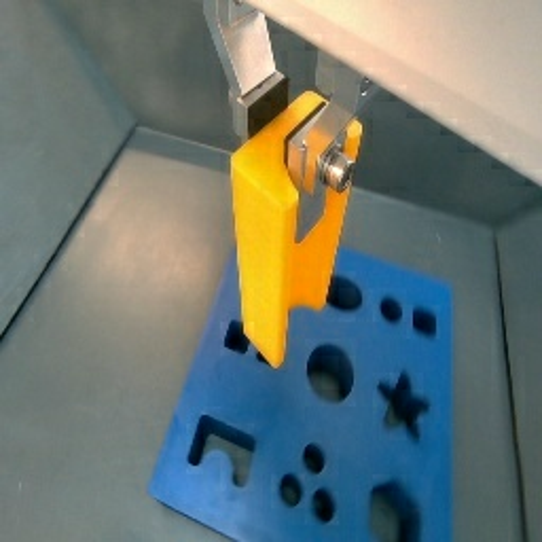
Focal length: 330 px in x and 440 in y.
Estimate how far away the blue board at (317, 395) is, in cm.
29.0
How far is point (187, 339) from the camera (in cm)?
36.4
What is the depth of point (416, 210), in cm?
45.0
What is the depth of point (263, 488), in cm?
25.7
